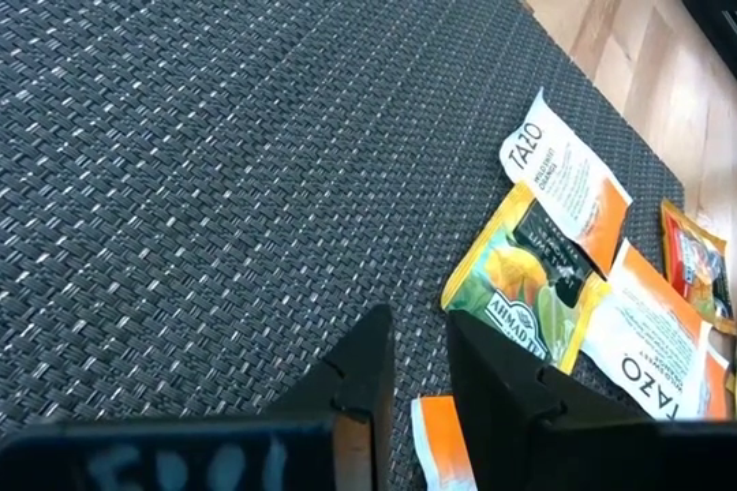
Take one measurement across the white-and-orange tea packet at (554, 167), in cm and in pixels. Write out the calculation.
Real span ≈ 7.4 cm
Endpoints: (520, 127), (616, 240)
Span in pixels = √((616 - 520)² + (240 - 127)²) = 148 px
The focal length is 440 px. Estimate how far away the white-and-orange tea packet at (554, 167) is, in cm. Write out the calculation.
Distance from the camera = focal length · real span / span in pixels = 440 · 7.4 / 148 = 22.0 cm
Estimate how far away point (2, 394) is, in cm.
8.4
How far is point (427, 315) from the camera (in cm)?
14.5
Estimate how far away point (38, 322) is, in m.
0.09
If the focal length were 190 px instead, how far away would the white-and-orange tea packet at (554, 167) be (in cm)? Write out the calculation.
Distance from the camera = focal length · real span / span in pixels = 190 · 7.4 / 148 = 9.5 cm
